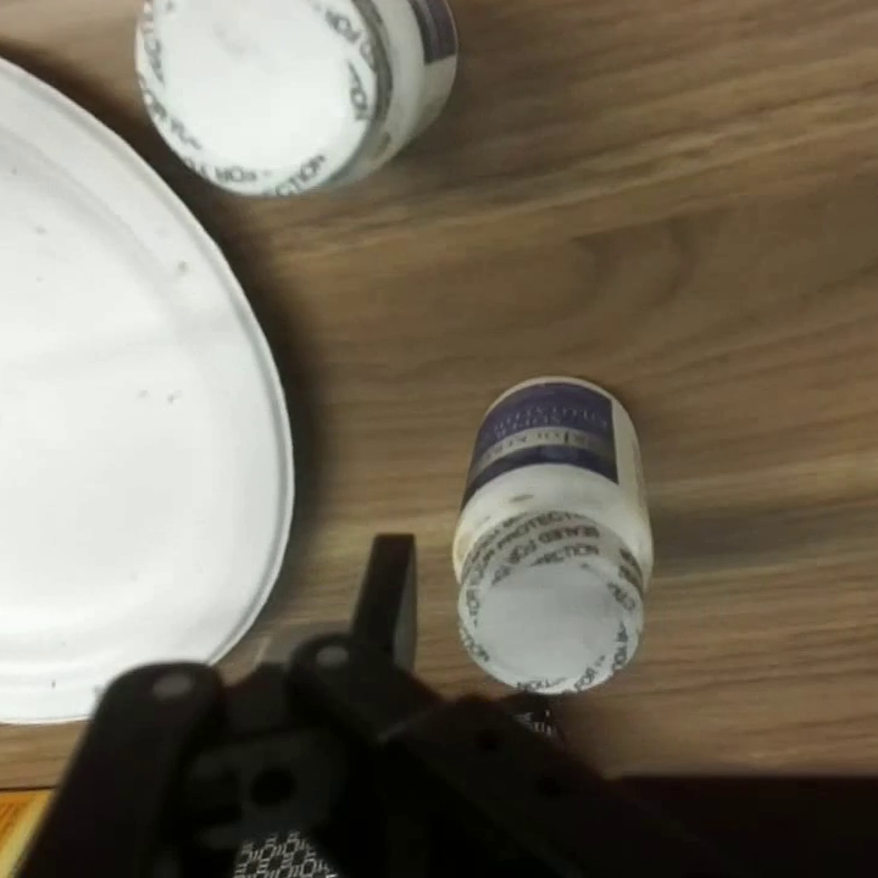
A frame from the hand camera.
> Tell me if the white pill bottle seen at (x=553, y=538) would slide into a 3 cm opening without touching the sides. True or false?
false
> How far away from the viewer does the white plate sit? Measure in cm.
27.7 cm
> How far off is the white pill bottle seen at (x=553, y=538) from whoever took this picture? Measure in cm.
18.4 cm
